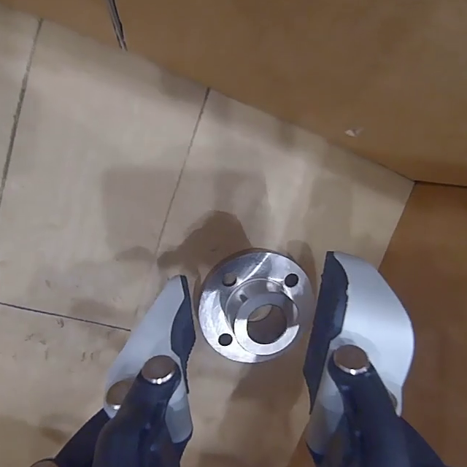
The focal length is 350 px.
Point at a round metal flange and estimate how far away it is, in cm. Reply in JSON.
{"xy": [228, 311], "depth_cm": 16.0}
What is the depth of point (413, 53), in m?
0.065
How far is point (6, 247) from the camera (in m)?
0.137
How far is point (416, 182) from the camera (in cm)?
17.2
